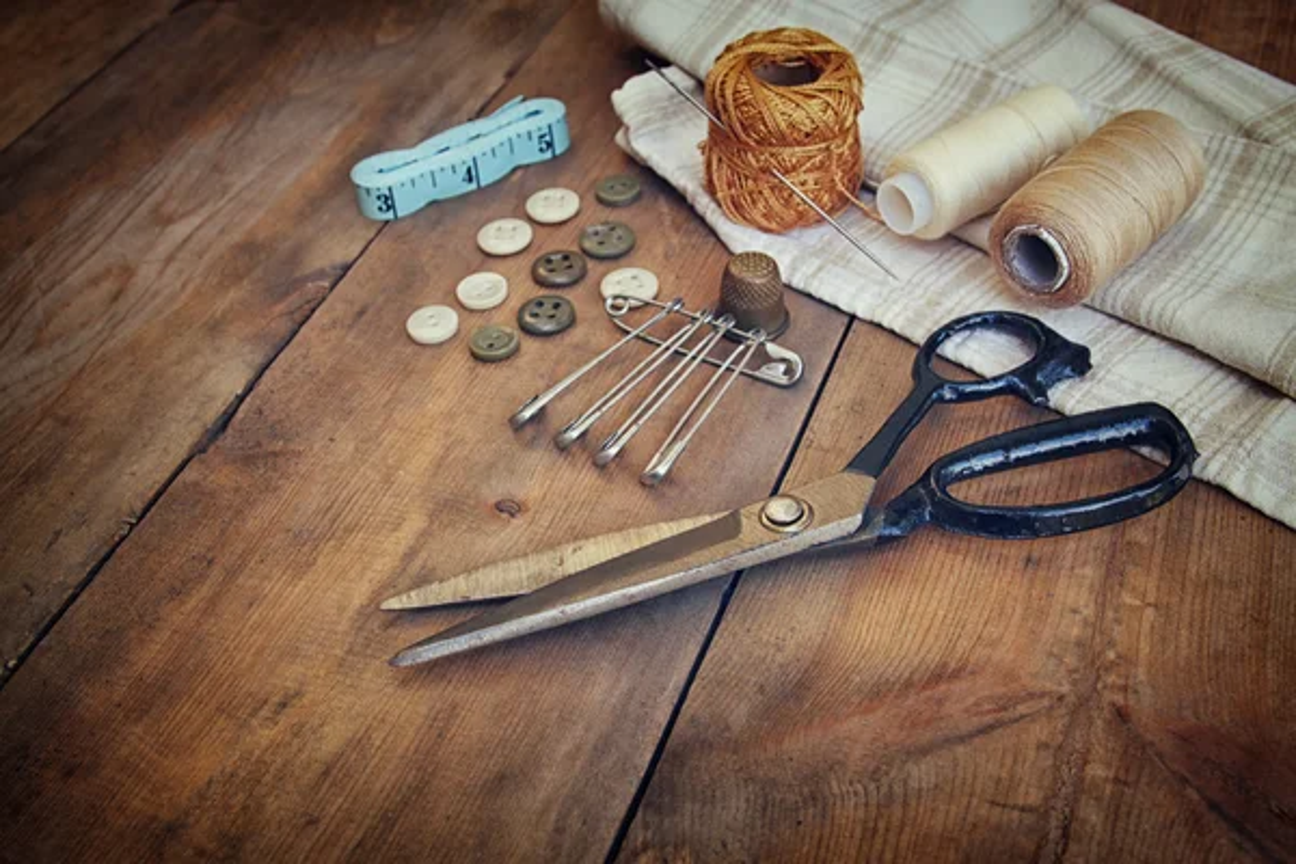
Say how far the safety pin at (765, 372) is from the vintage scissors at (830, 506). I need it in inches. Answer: ~2.9 in
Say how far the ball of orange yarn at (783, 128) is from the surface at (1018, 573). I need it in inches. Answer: ~6.2 in
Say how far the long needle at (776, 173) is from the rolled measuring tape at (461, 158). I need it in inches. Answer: ~4.2 in
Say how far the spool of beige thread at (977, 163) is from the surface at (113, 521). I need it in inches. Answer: ~10.7 in
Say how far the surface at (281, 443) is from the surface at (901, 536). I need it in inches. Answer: ~6.9 in
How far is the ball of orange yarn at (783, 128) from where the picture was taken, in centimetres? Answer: Depth: 57.8 cm.
